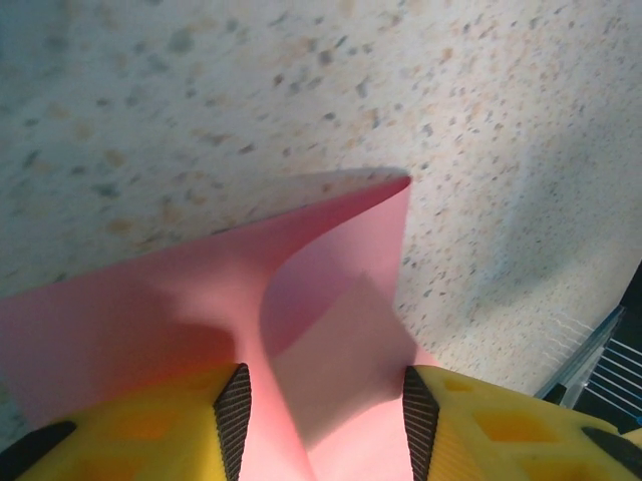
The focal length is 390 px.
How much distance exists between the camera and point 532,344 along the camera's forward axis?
0.961 ft

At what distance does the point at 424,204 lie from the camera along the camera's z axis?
0.122 m

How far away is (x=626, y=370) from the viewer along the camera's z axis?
0.606 metres

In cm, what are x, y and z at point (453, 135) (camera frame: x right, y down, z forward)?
(4.0, -3.1, 11.7)

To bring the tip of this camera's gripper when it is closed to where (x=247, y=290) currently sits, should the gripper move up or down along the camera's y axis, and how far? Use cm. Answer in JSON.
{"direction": "up", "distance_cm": 2.3}

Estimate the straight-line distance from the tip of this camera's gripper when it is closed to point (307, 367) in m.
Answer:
0.023

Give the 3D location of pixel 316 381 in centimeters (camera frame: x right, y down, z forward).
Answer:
(-0.1, 4.4, 12.2)

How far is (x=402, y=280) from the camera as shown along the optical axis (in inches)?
5.18

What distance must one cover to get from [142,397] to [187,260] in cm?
2.6

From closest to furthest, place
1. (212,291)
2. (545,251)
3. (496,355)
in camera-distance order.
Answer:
(212,291) → (545,251) → (496,355)

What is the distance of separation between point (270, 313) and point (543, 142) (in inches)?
5.31

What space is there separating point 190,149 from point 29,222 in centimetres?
2.6

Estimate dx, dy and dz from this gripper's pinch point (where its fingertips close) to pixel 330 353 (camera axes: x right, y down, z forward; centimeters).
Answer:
(0.2, 0.1, 2.7)

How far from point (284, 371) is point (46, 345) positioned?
0.060m

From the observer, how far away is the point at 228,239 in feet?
0.264

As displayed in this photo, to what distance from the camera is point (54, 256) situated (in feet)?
0.199

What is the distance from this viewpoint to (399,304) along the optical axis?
13.8 centimetres

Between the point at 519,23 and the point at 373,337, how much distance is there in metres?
0.108

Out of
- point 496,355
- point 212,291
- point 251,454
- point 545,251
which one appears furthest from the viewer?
point 496,355

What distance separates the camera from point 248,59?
6.8 centimetres

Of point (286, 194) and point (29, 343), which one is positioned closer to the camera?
point (29, 343)

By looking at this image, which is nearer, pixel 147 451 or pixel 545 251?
pixel 147 451

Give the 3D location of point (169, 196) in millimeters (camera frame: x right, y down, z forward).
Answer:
(-27, -8, 69)

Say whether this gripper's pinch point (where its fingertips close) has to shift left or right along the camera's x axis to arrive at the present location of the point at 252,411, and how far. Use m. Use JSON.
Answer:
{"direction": "left", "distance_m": 0.020}

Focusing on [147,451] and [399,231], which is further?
[399,231]

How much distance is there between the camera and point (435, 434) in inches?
2.70

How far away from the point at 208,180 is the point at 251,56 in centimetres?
2.3
